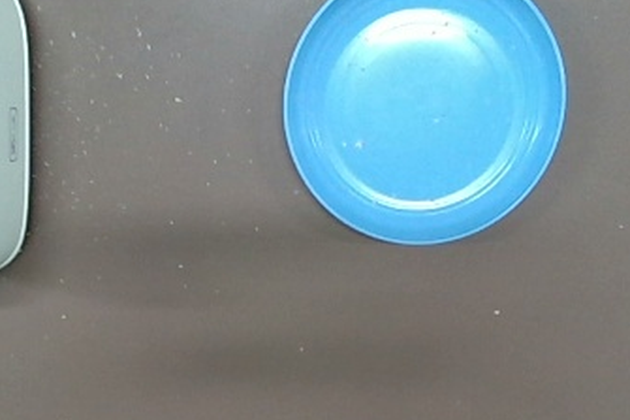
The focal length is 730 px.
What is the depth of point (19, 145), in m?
0.530
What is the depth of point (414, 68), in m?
0.524
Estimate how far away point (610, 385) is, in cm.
60.3
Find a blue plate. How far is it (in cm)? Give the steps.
Position in the image: (425, 80)
Opposite edges: (284, 101), (565, 101)
Size in the image = 565 - 284 = 281 px
Real size: about 19.8 cm
Depth = focal length * real size / size in the image = 730 * 19.8 / 281 = 51.4 cm
